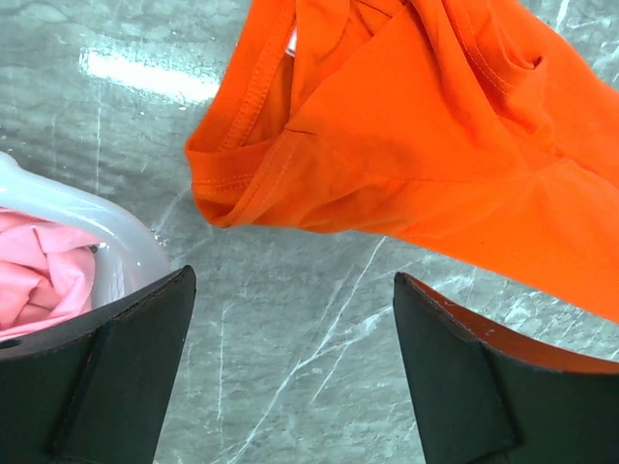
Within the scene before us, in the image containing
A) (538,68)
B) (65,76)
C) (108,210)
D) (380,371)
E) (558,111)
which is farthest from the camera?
(380,371)

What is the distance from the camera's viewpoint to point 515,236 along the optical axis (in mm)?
292

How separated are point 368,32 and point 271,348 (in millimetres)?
225

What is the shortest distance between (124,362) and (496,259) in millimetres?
286

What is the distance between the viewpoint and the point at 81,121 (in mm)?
212

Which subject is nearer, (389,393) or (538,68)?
(538,68)

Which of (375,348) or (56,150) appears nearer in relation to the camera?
(56,150)

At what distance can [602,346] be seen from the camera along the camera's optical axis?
366mm

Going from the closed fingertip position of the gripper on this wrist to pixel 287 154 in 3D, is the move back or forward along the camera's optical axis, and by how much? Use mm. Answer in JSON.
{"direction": "forward", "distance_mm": 72}

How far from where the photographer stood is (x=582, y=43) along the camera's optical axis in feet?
0.884

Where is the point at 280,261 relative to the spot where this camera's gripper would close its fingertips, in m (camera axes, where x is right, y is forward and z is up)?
(-0.013, 0.114, -0.001)

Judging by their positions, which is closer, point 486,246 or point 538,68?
point 538,68

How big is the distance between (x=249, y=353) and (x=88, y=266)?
12.6 centimetres

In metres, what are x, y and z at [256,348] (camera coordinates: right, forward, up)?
(-0.038, 0.279, -0.084)

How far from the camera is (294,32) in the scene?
22.0cm

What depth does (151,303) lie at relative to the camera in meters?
0.109

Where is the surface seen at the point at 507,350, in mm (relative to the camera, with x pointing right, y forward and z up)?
(39, 74, -23)

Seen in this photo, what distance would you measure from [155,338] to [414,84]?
21.3 cm

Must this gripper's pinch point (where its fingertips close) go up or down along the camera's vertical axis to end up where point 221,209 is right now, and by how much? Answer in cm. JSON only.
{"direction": "up", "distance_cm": 3.3}

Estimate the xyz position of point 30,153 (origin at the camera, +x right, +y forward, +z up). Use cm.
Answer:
(-15.6, 21.0, 4.6)

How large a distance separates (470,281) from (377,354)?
0.096 meters

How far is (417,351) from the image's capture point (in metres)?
0.116

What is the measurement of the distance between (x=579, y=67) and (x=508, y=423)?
0.285 meters

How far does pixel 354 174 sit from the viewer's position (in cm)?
23.9

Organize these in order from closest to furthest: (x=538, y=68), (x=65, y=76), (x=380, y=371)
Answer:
(x=65, y=76), (x=538, y=68), (x=380, y=371)

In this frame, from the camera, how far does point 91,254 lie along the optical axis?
214 mm

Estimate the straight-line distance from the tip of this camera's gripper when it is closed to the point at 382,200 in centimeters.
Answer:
12.1
